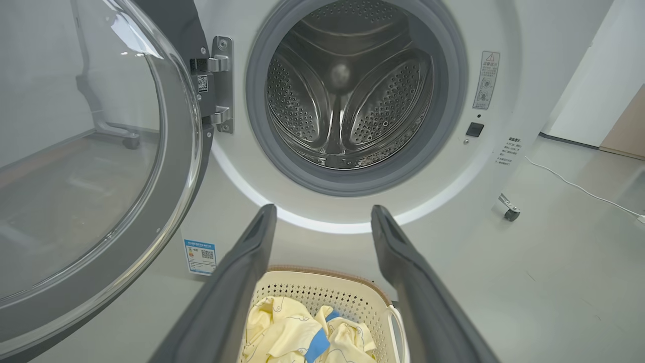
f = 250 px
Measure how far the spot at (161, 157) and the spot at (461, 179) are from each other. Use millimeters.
452 mm
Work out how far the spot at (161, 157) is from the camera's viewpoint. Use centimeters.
27.3 cm
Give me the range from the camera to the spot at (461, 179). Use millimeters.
430 mm
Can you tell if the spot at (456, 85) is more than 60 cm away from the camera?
no
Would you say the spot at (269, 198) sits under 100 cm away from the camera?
yes
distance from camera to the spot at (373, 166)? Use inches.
18.2 in
